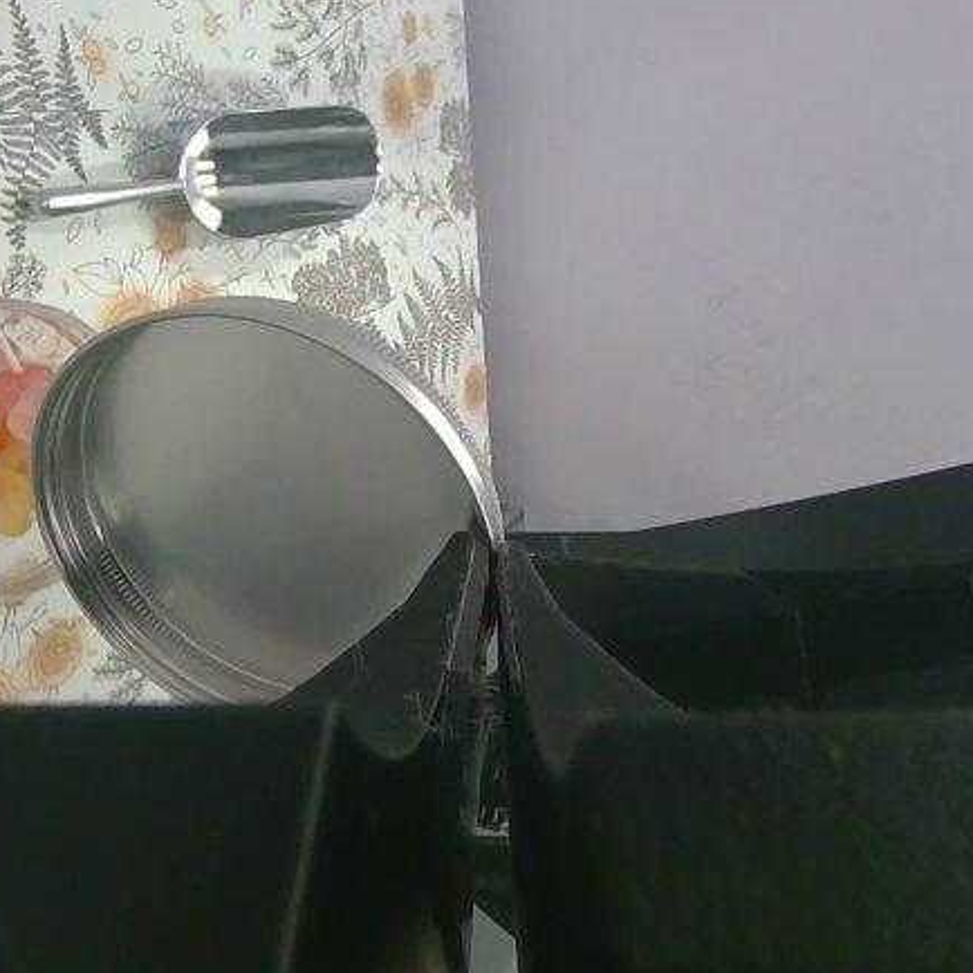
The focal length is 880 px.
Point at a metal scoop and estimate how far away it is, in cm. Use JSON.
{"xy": [279, 171], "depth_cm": 41.8}
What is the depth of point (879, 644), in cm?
18.6
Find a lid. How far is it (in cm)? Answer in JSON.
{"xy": [254, 480], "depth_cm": 15.5}
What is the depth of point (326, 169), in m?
0.435
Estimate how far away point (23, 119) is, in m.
0.341
